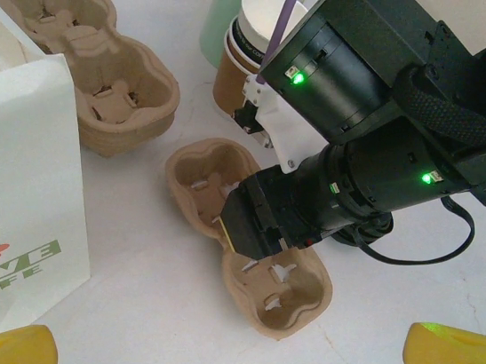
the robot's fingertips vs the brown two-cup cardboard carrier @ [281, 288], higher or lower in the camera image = lower
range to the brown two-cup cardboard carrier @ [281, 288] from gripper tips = 11.8 in
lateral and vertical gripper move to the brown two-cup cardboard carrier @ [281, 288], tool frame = 2.3 in to the right, 6.6 in down
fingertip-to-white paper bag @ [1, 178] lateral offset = 3.0 in to the left
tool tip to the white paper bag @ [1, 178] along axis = 1.5 in
